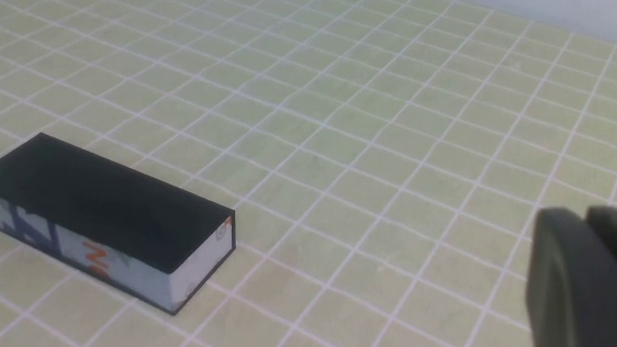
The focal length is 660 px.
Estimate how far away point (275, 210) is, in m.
0.523
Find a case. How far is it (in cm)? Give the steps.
Pixel: (103, 217)
Endpoints: (83, 271), (125, 167)
Span in pixels = sqrt((125 - 83)^2 + (271 - 167)^2) = 112 px
True span ≈ 7.4 cm
Depth = focal length * true span / span in pixels = 660 * 7.4 / 112 = 43.6 cm
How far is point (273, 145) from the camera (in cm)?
59.1
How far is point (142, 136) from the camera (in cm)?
58.6
